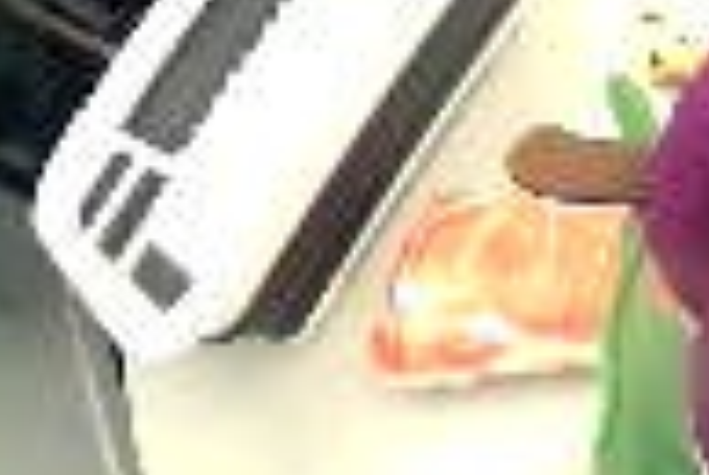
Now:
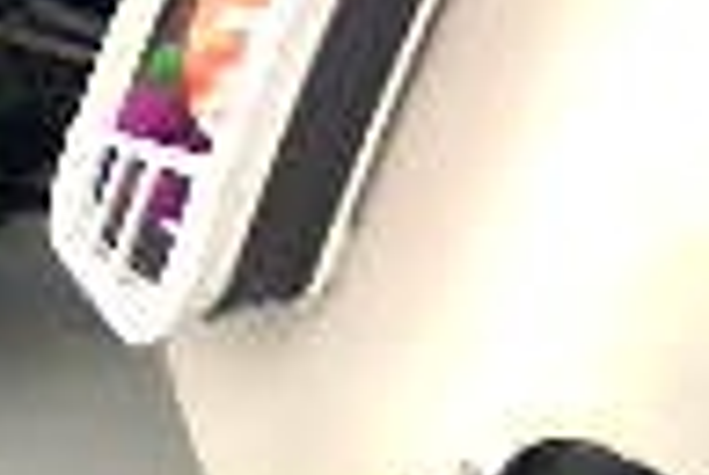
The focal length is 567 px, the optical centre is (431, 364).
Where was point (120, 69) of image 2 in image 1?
[135, 74]
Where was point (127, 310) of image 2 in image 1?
[127, 323]
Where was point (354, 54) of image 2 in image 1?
[389, 133]
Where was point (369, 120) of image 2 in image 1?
[381, 196]
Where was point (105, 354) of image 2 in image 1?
[24, 340]
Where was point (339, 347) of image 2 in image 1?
[318, 400]
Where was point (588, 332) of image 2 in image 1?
[555, 425]
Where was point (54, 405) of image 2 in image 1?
out of view
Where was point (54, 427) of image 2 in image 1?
out of view
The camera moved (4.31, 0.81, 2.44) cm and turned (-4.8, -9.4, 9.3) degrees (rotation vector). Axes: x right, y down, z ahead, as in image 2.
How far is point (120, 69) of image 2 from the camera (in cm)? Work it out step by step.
In image 1: (135, 74)
Lens distortion: too large to triangulate
Depth by eye ≈ 41.1 cm
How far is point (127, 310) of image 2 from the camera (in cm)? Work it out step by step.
In image 1: (127, 323)
Lens distortion: too large to triangulate
Depth by eye ≈ 27.6 cm
